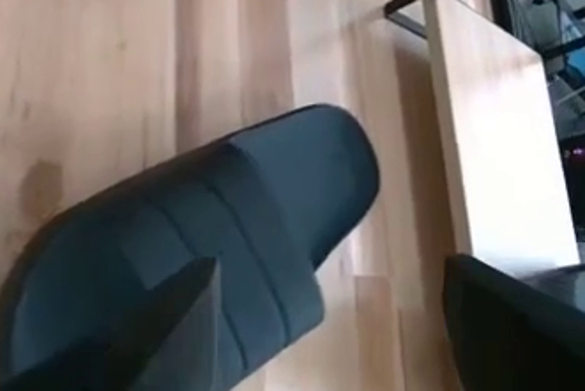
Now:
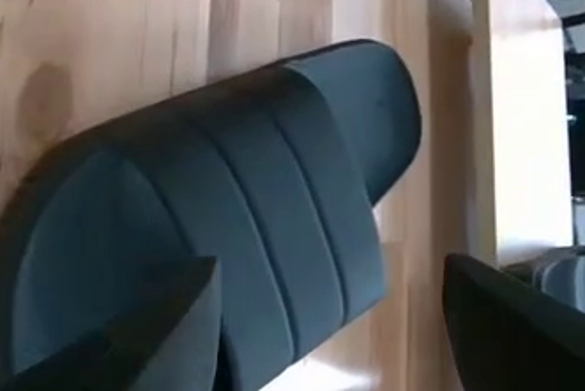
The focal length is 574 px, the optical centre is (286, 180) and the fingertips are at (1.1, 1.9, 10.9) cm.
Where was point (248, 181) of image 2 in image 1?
[190, 236]
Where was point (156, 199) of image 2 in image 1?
[119, 253]
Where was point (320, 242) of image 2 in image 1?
[258, 282]
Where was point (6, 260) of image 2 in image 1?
[10, 308]
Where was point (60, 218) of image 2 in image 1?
[46, 272]
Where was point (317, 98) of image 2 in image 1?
[248, 164]
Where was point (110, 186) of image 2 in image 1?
[81, 245]
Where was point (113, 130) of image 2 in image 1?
[85, 203]
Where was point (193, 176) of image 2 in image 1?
[146, 234]
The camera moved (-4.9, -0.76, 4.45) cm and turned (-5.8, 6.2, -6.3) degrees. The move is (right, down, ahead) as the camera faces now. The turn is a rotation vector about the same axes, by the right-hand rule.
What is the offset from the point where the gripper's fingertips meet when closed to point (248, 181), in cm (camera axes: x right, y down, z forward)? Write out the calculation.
Same point in image 1: (190, 236)
Lens distortion: small
Corrected for the turn = (190, 236) rotated by (5.8, -6.2, 6.3) degrees = (123, 164)
Shift in x = 123 - 248 = -125 px
Pixels from centre = 123 - 286 = -163 px
Depth = (focal length * move right - pixels from centre * move ahead) / shift = (574 * (-4.9) - (-163) * 4.45) / (-125) = (-2812.6 - (-725.35)) / (-125) = -2087.25 / (-125) = 16.7 cm
Right of the camera = (x - centre x) * depth / focal length = (248 - 286) * 16.7 / 574 = -1.1 cm
Down from the camera = (y - centre y) * depth / focal length = (181 - 180) * 16.7 / 574 = 0.0 cm
From the fingertips = (right, down, depth) - fingertips = (-1.1, 0.0, 16.7) - (1.1, 1.9, 10.9) = (-2.2, -1.9, 5.8) cm
Between the fingers? no
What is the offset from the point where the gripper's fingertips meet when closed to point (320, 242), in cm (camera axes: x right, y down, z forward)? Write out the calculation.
Same point in image 1: (258, 282)
Lens distortion: small
Corrected for the turn = (258, 282) rotated by (5.8, -6.2, 6.3) degrees = (188, 217)
Shift in x = 188 - 320 = -132 px
Pixels from centre = 188 - 286 = -98 px
Depth = (focal length * move right - pixels from centre * move ahead) / shift = (574 * (-4.9) - (-98) * 4.45) / (-132) = (-2812.6 - (-436.1)) / (-132) = -2376.5 / (-132) = 18.0 cm
Right of the camera = (x - centre x) * depth / focal length = (320 - 286) * 18.0 / 574 = 1.1 cm
Down from the camera = (y - centre y) * depth / focal length = (242 - 180) * 18.0 / 574 = 1.9 cm
From the fingertips = (right, down, depth) - fingertips = (1.1, 1.9, 18.0) - (1.1, 1.9, 10.9) = (0.0, 0.0, 7.1) cm
Between the fingers? no
